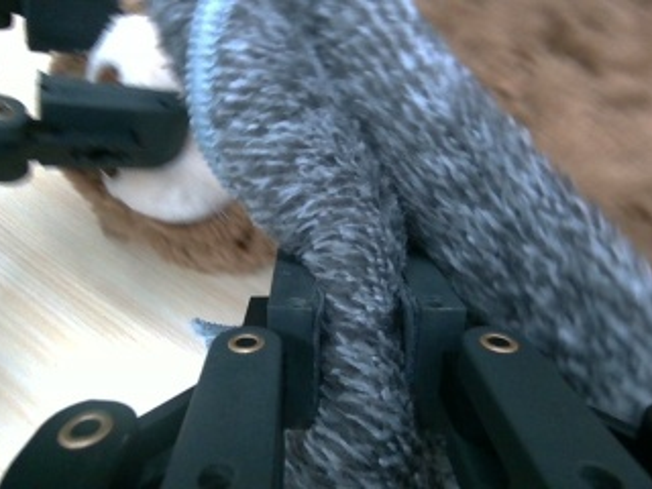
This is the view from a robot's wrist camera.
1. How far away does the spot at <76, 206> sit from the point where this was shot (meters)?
0.215 meters, roughly.
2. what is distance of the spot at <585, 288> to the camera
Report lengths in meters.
0.080 meters, roughly.
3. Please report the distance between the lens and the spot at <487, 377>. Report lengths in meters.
The spot at <487, 377> sits about 0.063 meters away.
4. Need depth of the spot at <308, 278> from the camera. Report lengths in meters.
The camera is 0.084 meters from the spot at <308, 278>.
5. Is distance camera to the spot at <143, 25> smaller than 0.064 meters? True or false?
False.
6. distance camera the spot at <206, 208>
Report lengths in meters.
About 0.139 meters from the camera.
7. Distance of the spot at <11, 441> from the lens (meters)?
0.177 meters, roughly.
